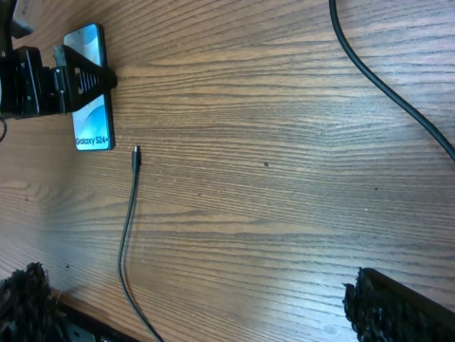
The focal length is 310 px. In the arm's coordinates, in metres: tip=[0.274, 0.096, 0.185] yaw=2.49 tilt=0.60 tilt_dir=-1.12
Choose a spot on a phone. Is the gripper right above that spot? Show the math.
Phone: pixel (92, 118)
Going straight down, the gripper lands at: (329, 179)
Offset right in the picture ~ -0.294 m
Offset up in the picture ~ 0.049 m
Picture right, in the arm's axes = (cos(yaw), sin(yaw)) = (cos(2.49), sin(2.49)) = (-0.795, 0.606)
Picture up, in the arm's axes = (-sin(yaw), cos(yaw)) = (-0.606, -0.795)
Move = offset right * picture right + offset up * picture up = -0.294 * (-0.795, 0.606) + 0.049 * (-0.606, -0.795) = (0.204, -0.217) m
Goal = tip + move = (0.274, 0.096) + (0.204, -0.217) = (0.478, -0.121) m
Length of the move = sqrt(0.204**2 + (-0.217)**2) = 0.298 m
Lined up (within 0.02 m)? 0.298 >= 0.02, so no
